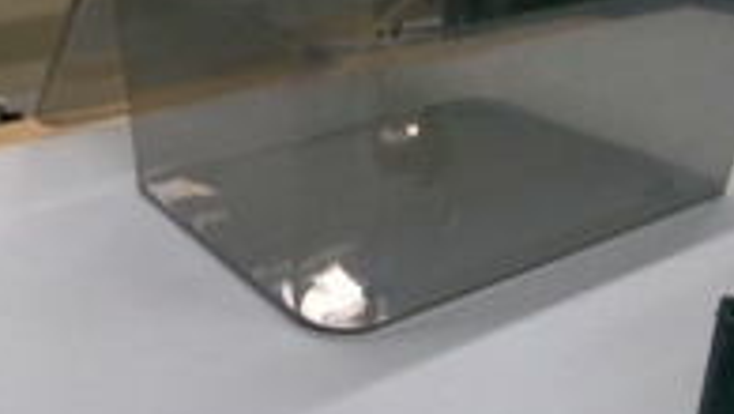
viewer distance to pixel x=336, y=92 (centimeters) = 24
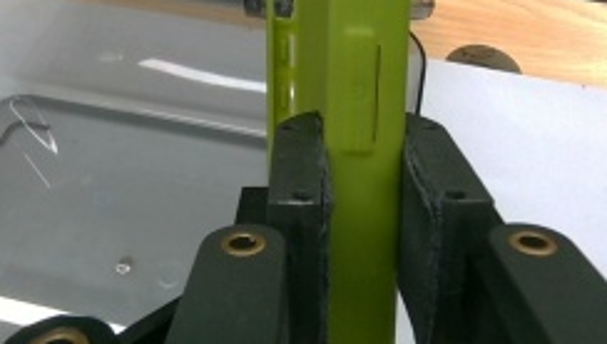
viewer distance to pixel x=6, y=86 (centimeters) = 31
